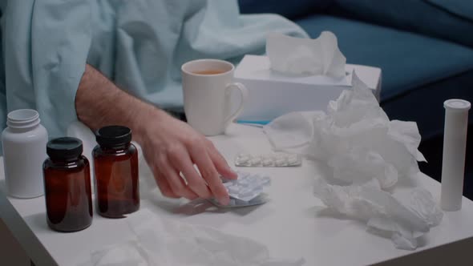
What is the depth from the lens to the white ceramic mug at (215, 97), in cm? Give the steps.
Edge pixels: (214, 59), (214, 135)
True span across the view ~ 10.2 cm
Span in pixels = 135 - 59 = 76 px
Focal length ~ 1220 px
Depth = focal length * true span / span in pixels = 1220 * 10.2 / 76 = 163.7 cm
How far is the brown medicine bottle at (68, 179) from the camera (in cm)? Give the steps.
Edge pixels: (63, 136), (70, 232)
True span across the view ~ 10.5 cm
Span in pixels = sqrt((70 - 63)**2 + (232 - 136)**2) = 96 px
Depth = focal length * true span / span in pixels = 1220 * 10.5 / 96 = 133.4 cm
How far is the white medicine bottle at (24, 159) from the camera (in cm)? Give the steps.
Edge pixels: (24, 108), (24, 198)
True span across the view ~ 10.4 cm
Span in pixels = 198 - 108 = 90 px
Depth = focal length * true span / span in pixels = 1220 * 10.4 / 90 = 141.0 cm
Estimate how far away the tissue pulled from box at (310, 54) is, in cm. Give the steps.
Edge pixels: (266, 53), (345, 56)
True span across the view ~ 11.1 cm
Span in pixels = sqrt((345 - 266)**2 + (56 - 53)**2) = 79 px
Depth = focal length * true span / span in pixels = 1220 * 11.1 / 79 = 171.4 cm
